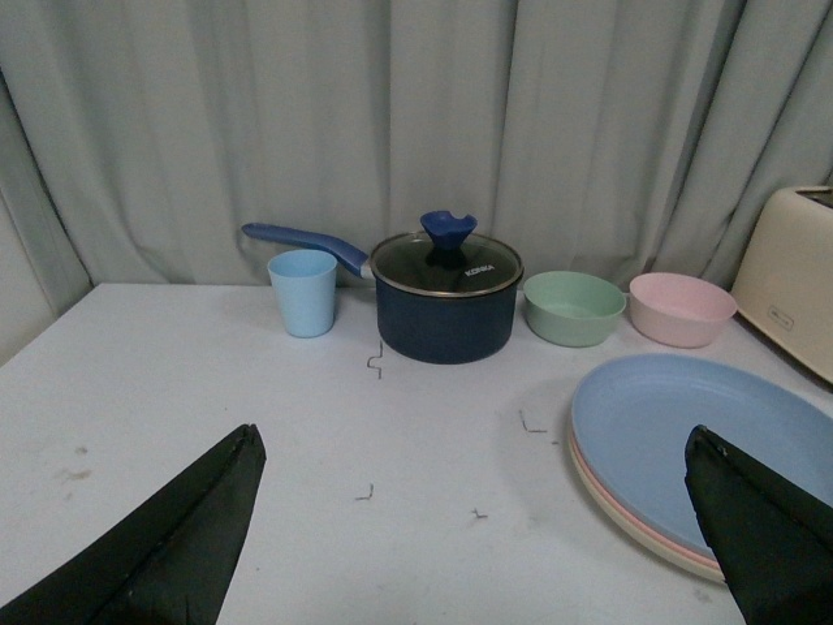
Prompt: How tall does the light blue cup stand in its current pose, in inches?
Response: 3.4 in

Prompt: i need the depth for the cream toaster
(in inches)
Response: 22.8 in

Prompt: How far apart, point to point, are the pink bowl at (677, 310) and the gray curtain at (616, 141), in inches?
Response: 9.2 in

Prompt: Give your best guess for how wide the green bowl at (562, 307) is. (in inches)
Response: 4.1 in

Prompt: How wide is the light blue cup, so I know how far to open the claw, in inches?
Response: 2.6 in

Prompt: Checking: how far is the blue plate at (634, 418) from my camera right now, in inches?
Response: 18.7 in

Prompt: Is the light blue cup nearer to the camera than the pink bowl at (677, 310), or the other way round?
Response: The light blue cup

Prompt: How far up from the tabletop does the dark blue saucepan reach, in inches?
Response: 5.3 in

